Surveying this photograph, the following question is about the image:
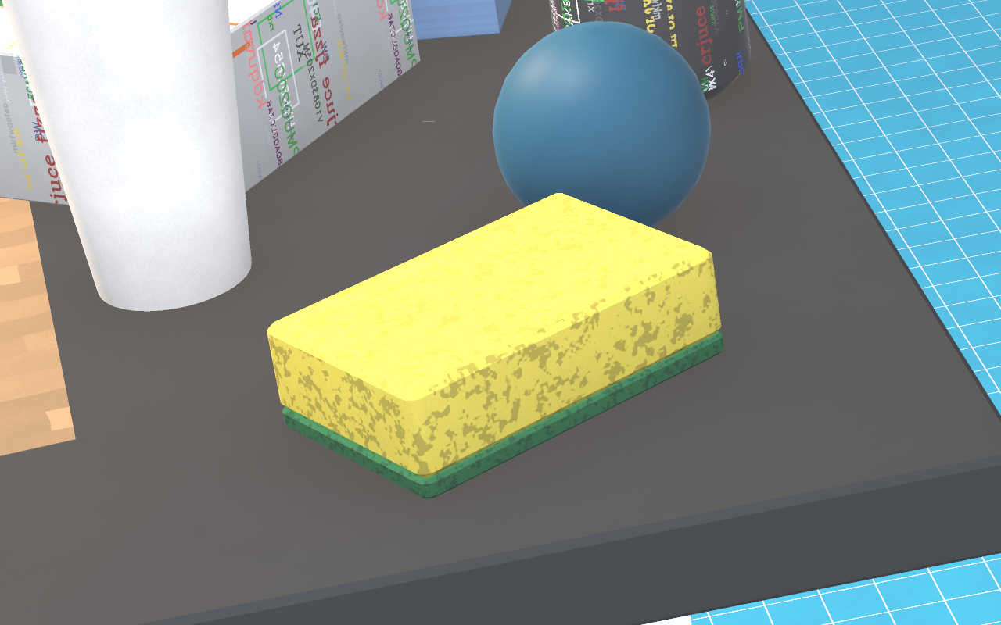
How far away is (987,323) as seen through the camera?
2761 millimetres

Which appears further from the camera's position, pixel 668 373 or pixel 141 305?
pixel 141 305

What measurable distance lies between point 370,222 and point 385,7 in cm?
12.2

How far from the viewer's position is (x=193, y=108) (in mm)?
977

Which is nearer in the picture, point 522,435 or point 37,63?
point 522,435

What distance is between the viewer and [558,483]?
871 millimetres

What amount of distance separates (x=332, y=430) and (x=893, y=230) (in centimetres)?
209.5

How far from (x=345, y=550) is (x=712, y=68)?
0.290m

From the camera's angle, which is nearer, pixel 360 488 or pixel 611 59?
pixel 360 488

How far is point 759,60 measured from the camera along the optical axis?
3.664 feet

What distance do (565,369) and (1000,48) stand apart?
2472 mm

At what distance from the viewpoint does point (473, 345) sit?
2.882ft

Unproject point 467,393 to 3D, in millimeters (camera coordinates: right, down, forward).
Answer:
(-9, 22, 869)

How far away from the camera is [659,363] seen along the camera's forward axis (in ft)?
2.990

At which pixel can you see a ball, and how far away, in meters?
(603,122), 0.963 meters

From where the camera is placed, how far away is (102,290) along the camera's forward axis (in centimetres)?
101.3

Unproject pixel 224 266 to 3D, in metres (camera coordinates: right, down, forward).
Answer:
(-0.085, -0.014, 1.006)

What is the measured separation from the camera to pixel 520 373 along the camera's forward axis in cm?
87.9
